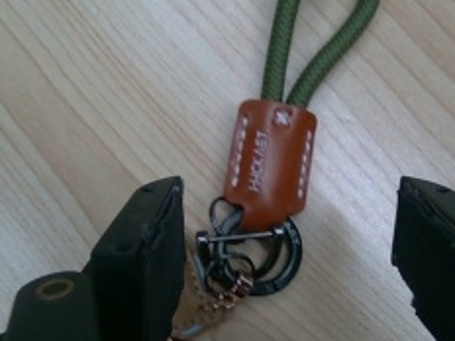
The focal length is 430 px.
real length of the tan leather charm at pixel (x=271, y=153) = 39 mm
